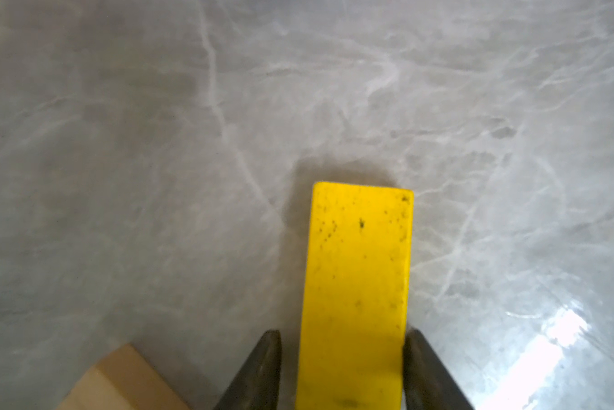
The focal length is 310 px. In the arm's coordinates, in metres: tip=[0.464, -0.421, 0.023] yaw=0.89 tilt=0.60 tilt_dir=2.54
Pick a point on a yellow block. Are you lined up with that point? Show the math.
Yellow block: at (355, 299)
Going straight down, the gripper lands at: (340, 350)
Offset right in the image ≈ 0.005 m
Offset up in the image ≈ 0.017 m
Image right, in the arm's axes = (cos(yaw), sin(yaw)) = (cos(0.89), sin(0.89)) = (0.629, 0.777)
Image up, in the arm's axes = (-sin(yaw), cos(yaw)) = (-0.777, 0.629)
Move = offset right × image right + offset up × image up = 0.005 × (0.629, 0.777) + 0.017 × (-0.777, 0.629) = (-0.010, 0.015) m
Target = tip + move = (0.464, -0.421) + (-0.010, 0.015) = (0.454, -0.406) m
Distance to move = √((-0.010)² + 0.015²) = 0.018 m
Lined up (within 0.02 m)? 0.018 < 0.02, so yes
